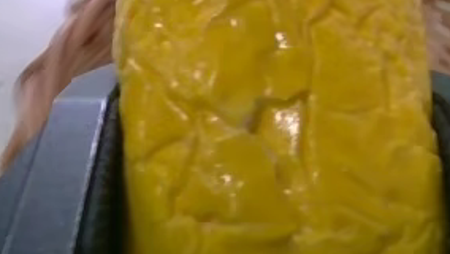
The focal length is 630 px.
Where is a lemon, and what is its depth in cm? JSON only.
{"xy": [286, 223], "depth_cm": 6.1}
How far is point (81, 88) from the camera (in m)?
0.082
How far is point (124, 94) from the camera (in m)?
0.076
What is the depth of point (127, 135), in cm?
7.2
